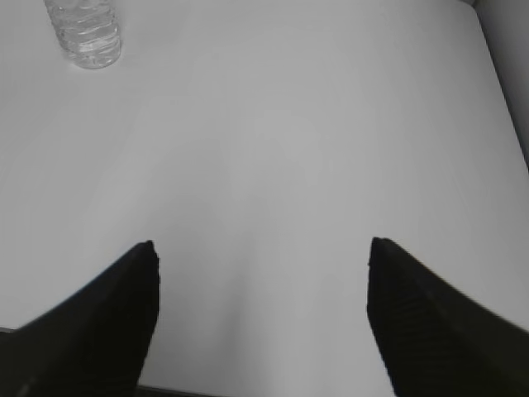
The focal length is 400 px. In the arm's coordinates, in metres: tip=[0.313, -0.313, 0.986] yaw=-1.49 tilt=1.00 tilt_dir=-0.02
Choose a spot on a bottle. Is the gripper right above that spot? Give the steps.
Bottle: at (85, 24)
Going straight down, the gripper lands at: (209, 377)
Error right in the picture ≈ -0.151 m
Error up in the picture ≈ 0.331 m
Picture right, in the arm's axes = (cos(yaw), sin(yaw)) = (cos(-1.49), sin(-1.49)) = (0.081, -0.997)
Picture up, in the arm's axes = (-sin(yaw), cos(yaw)) = (0.997, 0.081)
Move = error right × picture right + error up × picture up = -0.151 × (0.081, -0.997) + 0.331 × (0.997, 0.081) = (0.318, 0.177) m
Goal = tip + move = (0.313, -0.313) + (0.318, 0.177) = (0.631, -0.136) m
Distance to move = √(0.318² + 0.177²) = 0.364 m
Lined up (within 0.02 m)? 0.364 ≥ 0.02, so no
